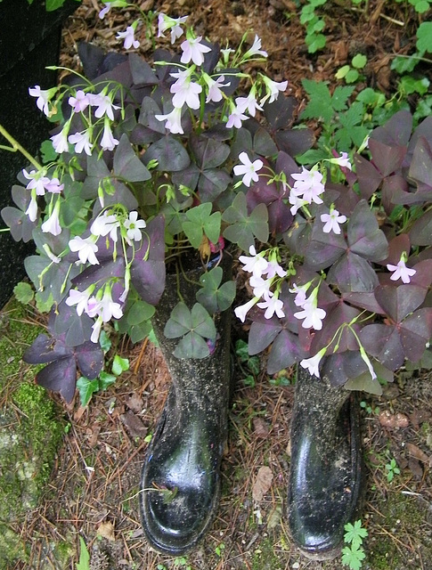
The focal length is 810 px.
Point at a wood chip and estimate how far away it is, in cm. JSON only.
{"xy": [262, 483], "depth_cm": 111.3}
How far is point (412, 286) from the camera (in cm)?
82.1
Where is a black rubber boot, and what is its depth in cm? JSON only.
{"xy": [185, 435], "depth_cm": 107.3}
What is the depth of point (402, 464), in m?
1.092
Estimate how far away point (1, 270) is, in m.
1.200
